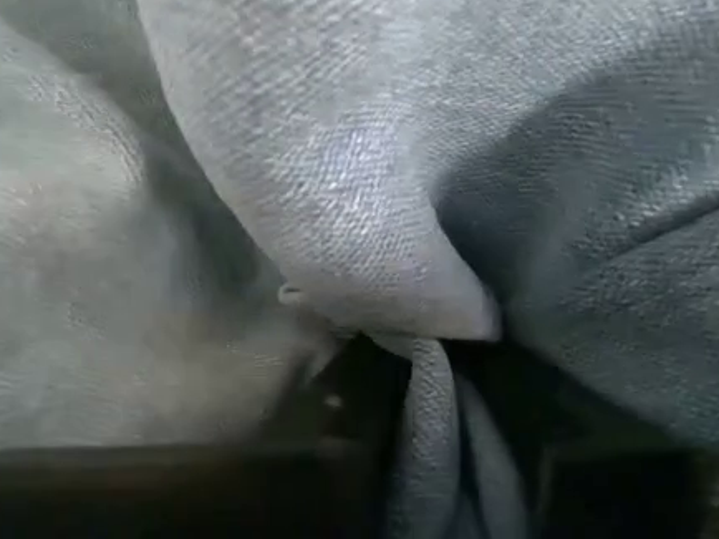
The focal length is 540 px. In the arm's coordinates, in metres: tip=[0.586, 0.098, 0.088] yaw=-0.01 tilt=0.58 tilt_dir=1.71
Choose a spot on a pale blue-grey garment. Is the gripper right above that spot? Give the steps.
Pale blue-grey garment: pixel (426, 377)
Going straight down, the gripper lands at: (435, 332)
Gap right in the picture ≈ -0.001 m
Gap up in the picture ≈ -0.008 m
Picture right, in the arm's axes = (cos(yaw), sin(yaw)) = (cos(-0.01), sin(-0.01)) = (1.000, -0.010)
Picture up, in the arm's axes = (-sin(yaw), cos(yaw)) = (0.010, 1.000)
Move = gap right × picture right + gap up × picture up = -0.001 × (1.000, -0.010) + (-0.008) × (0.010, 1.000) = (-0.001, -0.008) m
Target = tip + move = (0.586, 0.098) + (-0.001, -0.008) = (0.585, 0.090) m
Distance to move = √((-0.001)² + (-0.008)²) = 0.008 m
Lined up (within 0.02 m)? 0.008 < 0.02, so yes
